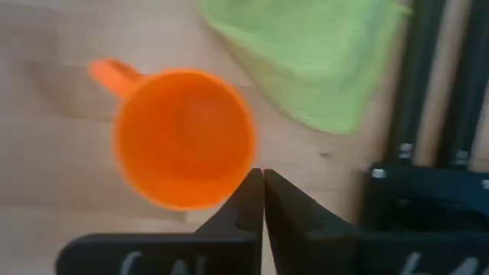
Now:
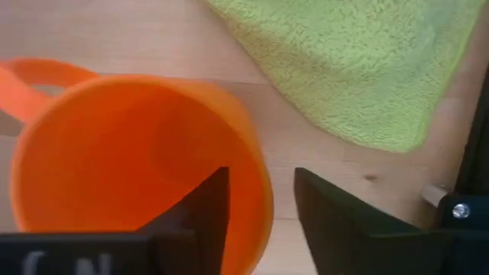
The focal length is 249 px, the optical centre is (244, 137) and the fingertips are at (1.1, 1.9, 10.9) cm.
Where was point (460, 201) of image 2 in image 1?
[380, 167]
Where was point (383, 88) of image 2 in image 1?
[329, 91]
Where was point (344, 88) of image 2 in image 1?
[303, 90]
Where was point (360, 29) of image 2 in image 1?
[314, 53]
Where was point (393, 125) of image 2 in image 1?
[337, 116]
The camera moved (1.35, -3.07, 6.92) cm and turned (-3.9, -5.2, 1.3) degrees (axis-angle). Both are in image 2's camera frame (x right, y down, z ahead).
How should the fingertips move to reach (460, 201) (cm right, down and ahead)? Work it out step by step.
Same point in image 1: (380, 167)
Lens distortion: small
Without the rotation = (380, 167) rotated by (3.9, 5.2, -1.3) degrees = (411, 148)
Parallax in y = 148 - 201 = -53 px
Pixels from centre = 148 - 137 = 11 px
Depth = (focal length * move down - pixels from centre * move ahead) / parallax = (249 * (-3.07) - 11 * 6.92) / (-53) = (-764.43 - 76.12) / (-53) = -840.55 / (-53) = 15.9 cm
Right of the camera ≈ 14.0 cm
Down from the camera ≈ 4.1 cm
From the fingertips = (right, down, depth) - fingertips = (14.0, 4.1, 15.9) - (1.1, 1.9, 10.9) = (12.9, 2.2, 5.0) cm
Between the fingers? no
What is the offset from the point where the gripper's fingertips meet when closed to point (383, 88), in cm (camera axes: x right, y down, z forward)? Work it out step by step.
Same point in image 1: (329, 91)
Lens distortion: small
Without the rotation = (329, 91) rotated by (3.9, 5.2, -1.3) degrees = (355, 69)
Parallax in x = 355 - 383 = -28 px
Pixels from centre = 355 - 244 = 111 px
Depth = (focal length * move right - pixels from centre * move ahead) / parallax = (249 * 1.35 - 111 * 6.92) / (-28) = (336.15 - 768.12) / (-28) = -431.97 / (-28) = 15.4 cm
Right of the camera = (x - centre x) * depth / focal length = (383 - 244) * 15.4 / 249 = 8.6 cm
Down from the camera = (y - centre y) * depth / focal length = (88 - 137) * 15.4 / 249 = -3.0 cm
From the fingertips = (right, down, depth) - fingertips = (8.6, -3.0, 15.4) - (1.1, 1.9, 10.9) = (7.5, -4.9, 4.5) cm
Between the fingers? no
